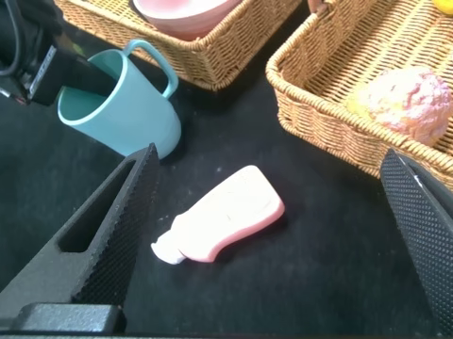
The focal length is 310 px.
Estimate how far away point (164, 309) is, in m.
0.257
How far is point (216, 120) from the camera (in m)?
0.342
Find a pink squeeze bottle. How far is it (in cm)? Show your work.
Pixel: (226, 216)
Edges: (161, 259), (272, 185)
Span in the image = sqrt((272 - 161)^2 + (259 - 185)^2) = 133 px
Real span ≈ 11.3 cm
Depth = focal length * real span / span in the image = 310 * 11.3 / 133 = 26.3 cm
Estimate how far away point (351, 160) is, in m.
0.271
